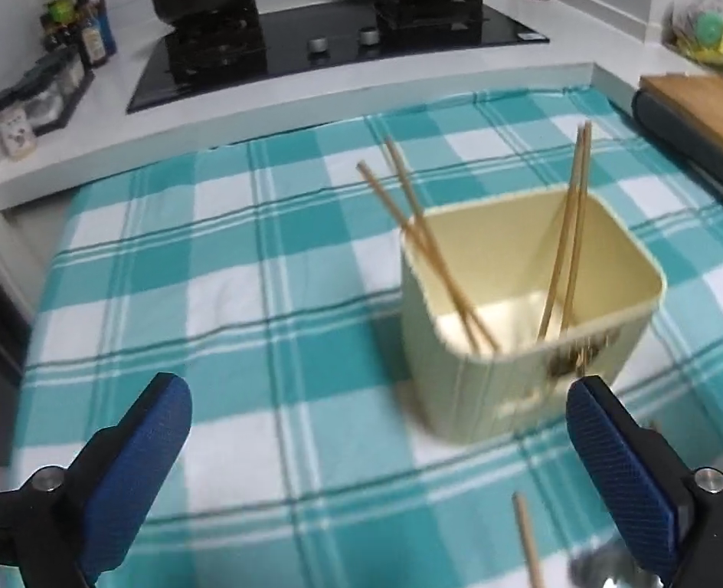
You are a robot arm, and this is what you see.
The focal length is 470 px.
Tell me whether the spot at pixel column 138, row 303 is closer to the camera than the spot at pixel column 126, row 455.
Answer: No.
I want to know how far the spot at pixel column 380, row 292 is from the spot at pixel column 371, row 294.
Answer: 8 mm.
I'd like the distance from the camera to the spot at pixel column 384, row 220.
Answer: 511 mm.
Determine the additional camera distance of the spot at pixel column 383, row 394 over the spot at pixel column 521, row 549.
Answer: 94 mm.
